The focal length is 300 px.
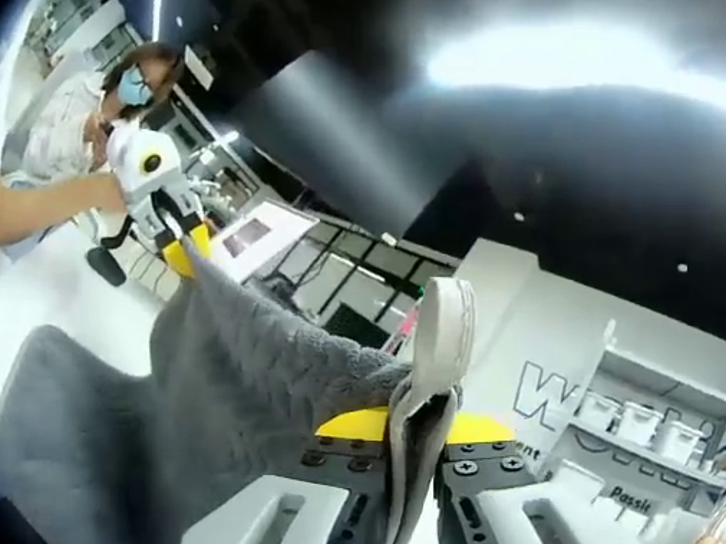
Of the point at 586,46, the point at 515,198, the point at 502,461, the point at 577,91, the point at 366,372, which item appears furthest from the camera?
the point at 515,198

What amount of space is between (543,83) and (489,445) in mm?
2047

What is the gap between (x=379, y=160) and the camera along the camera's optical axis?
2.170ft

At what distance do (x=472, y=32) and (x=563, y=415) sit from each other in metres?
2.90

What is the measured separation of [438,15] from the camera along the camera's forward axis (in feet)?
4.46

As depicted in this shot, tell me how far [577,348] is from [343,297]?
3.31 meters

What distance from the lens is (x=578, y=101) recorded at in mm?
1266

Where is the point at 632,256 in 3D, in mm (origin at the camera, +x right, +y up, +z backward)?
(2202, 132, -1776)

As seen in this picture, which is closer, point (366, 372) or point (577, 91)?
point (366, 372)

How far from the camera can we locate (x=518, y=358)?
2.38 metres

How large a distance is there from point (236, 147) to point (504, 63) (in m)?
5.70

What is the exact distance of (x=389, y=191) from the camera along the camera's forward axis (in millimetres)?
649

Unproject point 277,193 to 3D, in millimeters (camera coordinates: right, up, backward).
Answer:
(-1847, 1655, -6142)

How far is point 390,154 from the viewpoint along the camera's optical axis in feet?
2.18

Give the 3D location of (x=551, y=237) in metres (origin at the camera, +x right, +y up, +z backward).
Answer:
(1.717, 0.321, -2.387)

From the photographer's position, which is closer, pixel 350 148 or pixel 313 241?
pixel 350 148

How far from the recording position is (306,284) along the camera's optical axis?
522.3cm

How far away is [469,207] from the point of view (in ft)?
9.57

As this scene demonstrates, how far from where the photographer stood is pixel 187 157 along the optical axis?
219.59 inches

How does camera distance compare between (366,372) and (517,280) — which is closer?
(366,372)

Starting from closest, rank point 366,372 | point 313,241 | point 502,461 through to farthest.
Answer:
point 502,461
point 366,372
point 313,241

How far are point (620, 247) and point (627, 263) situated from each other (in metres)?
0.20

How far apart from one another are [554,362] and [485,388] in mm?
663
